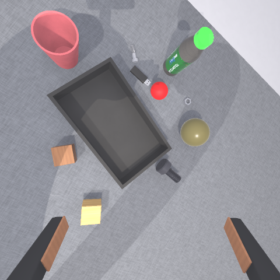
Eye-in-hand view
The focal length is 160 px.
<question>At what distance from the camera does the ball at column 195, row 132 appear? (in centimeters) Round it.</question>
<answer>approx. 34 cm</answer>
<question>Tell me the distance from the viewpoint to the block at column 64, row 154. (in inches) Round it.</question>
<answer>approx. 12 in</answer>
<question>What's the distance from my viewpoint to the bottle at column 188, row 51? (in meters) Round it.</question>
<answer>approx. 0.29 m</answer>
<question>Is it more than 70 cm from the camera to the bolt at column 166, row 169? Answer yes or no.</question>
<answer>no</answer>
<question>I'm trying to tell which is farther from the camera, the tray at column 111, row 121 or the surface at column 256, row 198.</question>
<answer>the surface at column 256, row 198</answer>
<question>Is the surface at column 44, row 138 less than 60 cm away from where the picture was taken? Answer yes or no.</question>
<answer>yes</answer>
